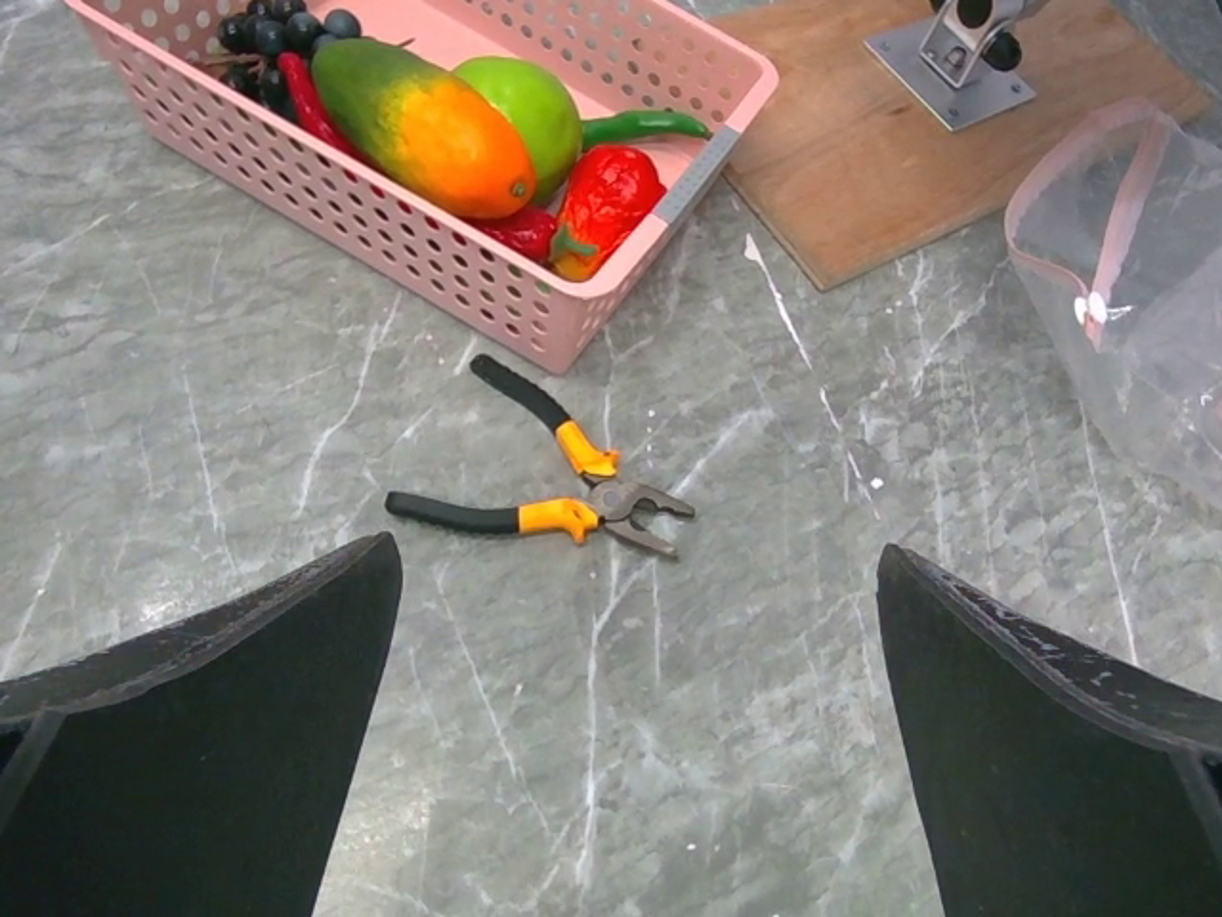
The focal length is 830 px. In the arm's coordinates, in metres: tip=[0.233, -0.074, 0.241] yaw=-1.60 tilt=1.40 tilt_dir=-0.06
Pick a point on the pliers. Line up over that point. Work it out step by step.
Pliers: pixel (564, 514)
Where the gripper would land: (540, 767)
Gap right in the picture ~ 0.000 m
Gap up in the picture ~ 0.109 m
Picture right, in the arm's axes = (cos(yaw), sin(yaw)) = (cos(-1.60), sin(-1.60)) = (-0.029, -1.000)
Picture up, in the arm's axes = (-sin(yaw), cos(yaw)) = (1.000, -0.029)
Move = gap right * picture right + gap up * picture up = 0.000 * (-0.029, -1.000) + 0.109 * (1.000, -0.029) = (0.109, -0.003) m
New position = tip + move = (0.233, -0.074) + (0.109, -0.003) = (0.342, -0.077) m
Distance to move = sqrt(0.109**2 + (-0.003)**2) = 0.109 m
Already lined up (within 0.02 m)? 0.109 >= 0.02, so no
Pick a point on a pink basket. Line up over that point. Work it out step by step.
Pink basket: pixel (636, 56)
Where the gripper would land: (540, 767)
Gap right in the picture ~ 0.016 m
Gap up in the picture ~ 0.394 m
Picture right, in the arm's axes = (cos(yaw), sin(yaw)) = (cos(-1.60), sin(-1.60)) = (-0.029, -1.000)
Picture up, in the arm's axes = (-sin(yaw), cos(yaw)) = (1.000, -0.029)
Move = gap right * picture right + gap up * picture up = 0.016 * (-0.029, -1.000) + 0.394 * (1.000, -0.029) = (0.394, -0.027) m
New position = tip + move = (0.233, -0.074) + (0.394, -0.027) = (0.627, -0.101) m
Distance to move = sqrt(0.394**2 + (-0.027)**2) = 0.395 m
Already lined up (within 0.02 m)? 0.395 >= 0.02, so no
